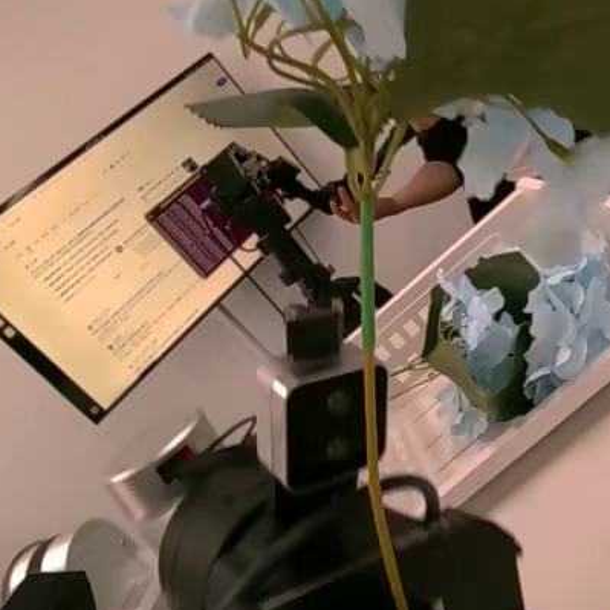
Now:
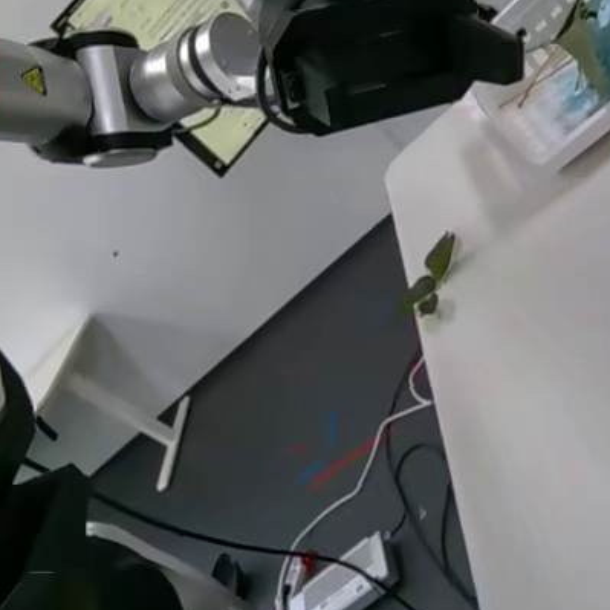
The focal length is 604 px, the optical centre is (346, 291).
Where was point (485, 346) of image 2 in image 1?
out of view
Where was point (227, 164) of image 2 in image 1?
[104, 409]
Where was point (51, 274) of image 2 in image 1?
out of view
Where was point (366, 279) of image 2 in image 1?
hidden
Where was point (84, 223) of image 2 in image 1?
out of view
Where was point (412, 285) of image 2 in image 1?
out of view
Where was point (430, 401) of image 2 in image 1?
out of view
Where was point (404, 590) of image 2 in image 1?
out of view
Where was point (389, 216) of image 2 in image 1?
hidden
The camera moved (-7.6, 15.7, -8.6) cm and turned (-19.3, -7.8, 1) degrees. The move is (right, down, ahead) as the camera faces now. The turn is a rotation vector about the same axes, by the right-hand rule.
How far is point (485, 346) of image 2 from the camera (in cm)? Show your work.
Match in image 1: out of view, so can't triangulate
Depth by eye ≈ 61.0 cm
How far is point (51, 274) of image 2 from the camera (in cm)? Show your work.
Match in image 1: out of view, so can't triangulate
Depth by eye ≈ 278.1 cm
